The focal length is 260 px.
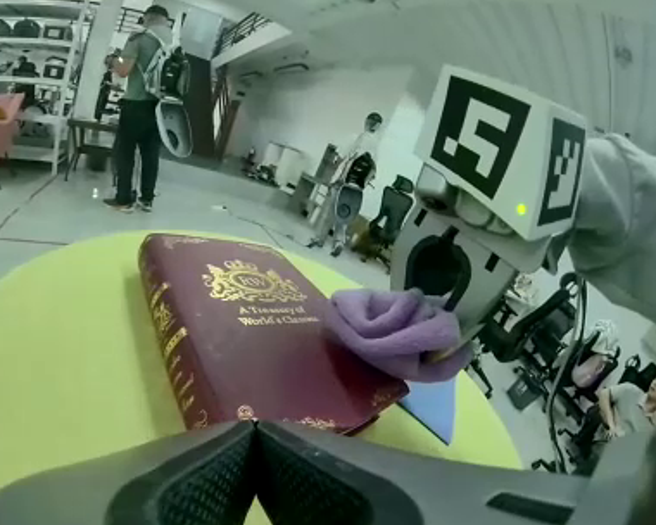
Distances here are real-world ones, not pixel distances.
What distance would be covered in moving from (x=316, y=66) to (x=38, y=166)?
16.562 feet

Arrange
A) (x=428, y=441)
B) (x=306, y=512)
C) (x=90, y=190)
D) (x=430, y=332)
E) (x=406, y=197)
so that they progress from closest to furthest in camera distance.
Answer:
1. (x=306, y=512)
2. (x=430, y=332)
3. (x=428, y=441)
4. (x=90, y=190)
5. (x=406, y=197)

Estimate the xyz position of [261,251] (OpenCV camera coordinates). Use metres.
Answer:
(-0.076, -0.014, 0.296)

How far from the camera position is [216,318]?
159 mm

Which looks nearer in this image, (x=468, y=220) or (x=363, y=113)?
(x=468, y=220)

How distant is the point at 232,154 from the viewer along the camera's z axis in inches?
216.18

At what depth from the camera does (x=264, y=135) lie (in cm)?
555.5

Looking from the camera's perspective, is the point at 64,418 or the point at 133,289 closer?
the point at 64,418

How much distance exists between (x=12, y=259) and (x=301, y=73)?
19.127 feet

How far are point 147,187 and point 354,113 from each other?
3.68 m

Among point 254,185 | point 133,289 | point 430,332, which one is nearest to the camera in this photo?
point 430,332

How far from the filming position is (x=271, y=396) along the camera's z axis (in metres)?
0.13

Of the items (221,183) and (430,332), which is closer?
(430,332)

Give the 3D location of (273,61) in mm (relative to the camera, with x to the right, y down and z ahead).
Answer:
(-896, -4304, 4860)

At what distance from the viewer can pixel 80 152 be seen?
2133 millimetres

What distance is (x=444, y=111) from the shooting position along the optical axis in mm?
147

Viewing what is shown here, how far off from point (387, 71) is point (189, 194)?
3735 millimetres

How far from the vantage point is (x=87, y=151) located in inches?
85.24

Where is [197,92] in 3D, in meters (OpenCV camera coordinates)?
(-2.467, -3.666, 4.561)

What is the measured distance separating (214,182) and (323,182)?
188.0 cm

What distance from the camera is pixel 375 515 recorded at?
4.2 centimetres

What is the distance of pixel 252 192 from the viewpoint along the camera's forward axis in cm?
449.8

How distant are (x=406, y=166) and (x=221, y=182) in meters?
3.17
